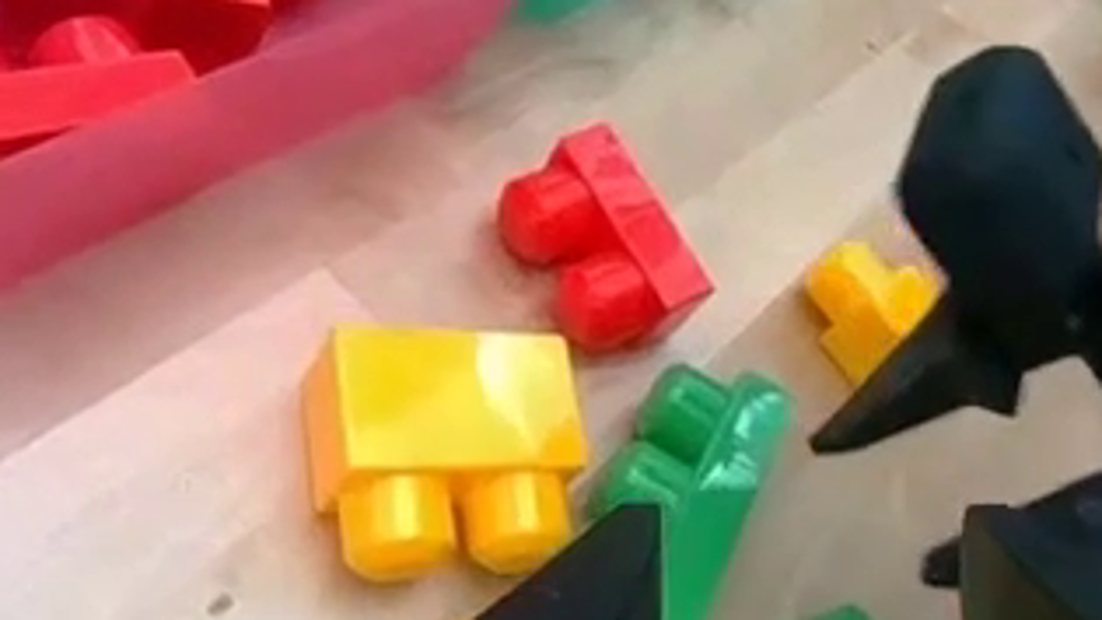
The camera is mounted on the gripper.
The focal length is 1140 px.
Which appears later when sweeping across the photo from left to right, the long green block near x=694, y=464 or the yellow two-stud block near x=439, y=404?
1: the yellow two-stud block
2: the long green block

2

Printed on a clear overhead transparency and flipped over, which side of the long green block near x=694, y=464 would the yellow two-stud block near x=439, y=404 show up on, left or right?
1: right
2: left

1

